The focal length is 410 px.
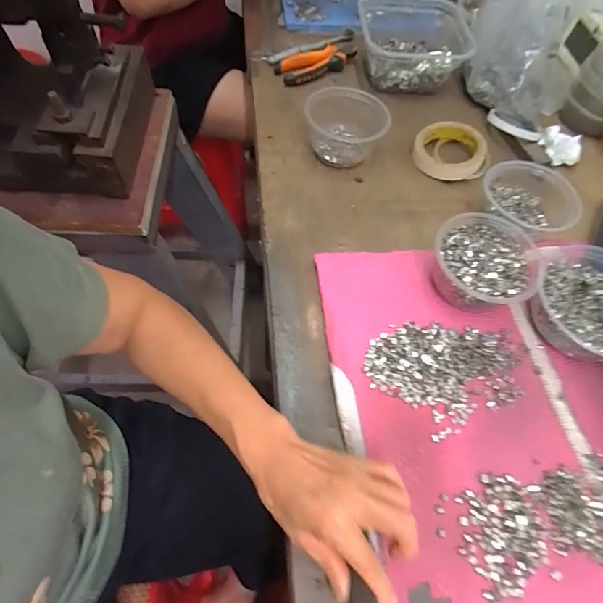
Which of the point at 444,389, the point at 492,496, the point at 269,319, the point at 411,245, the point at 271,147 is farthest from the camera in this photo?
the point at 271,147

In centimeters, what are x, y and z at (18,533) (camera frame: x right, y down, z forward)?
(-18.3, 15.0, 26.3)

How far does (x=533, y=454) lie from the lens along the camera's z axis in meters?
0.394

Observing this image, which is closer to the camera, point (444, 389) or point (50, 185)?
point (444, 389)

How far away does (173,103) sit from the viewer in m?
0.693

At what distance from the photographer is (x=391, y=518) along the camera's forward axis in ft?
0.980

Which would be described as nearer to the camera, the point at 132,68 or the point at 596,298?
the point at 596,298

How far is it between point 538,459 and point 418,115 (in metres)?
0.546

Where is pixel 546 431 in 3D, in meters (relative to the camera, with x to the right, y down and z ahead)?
(0.244, 0.130, 0.406)

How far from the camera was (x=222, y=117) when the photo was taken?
91.0 centimetres

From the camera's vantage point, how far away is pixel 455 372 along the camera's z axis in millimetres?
426

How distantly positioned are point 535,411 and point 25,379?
0.449 metres

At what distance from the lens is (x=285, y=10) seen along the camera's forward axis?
2.523 feet

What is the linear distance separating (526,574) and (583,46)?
89.0 cm

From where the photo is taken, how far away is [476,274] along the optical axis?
435mm

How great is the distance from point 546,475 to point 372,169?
1.386ft

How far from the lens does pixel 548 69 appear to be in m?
0.652

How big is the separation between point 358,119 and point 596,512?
1.744 ft

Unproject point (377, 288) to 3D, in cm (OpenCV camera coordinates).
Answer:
(8.7, -1.5, 46.9)

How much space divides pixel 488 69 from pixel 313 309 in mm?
493

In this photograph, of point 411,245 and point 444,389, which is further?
point 411,245

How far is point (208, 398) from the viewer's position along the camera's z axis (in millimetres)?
359

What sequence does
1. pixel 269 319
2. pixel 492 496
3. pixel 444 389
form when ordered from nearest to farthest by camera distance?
pixel 492 496, pixel 444 389, pixel 269 319
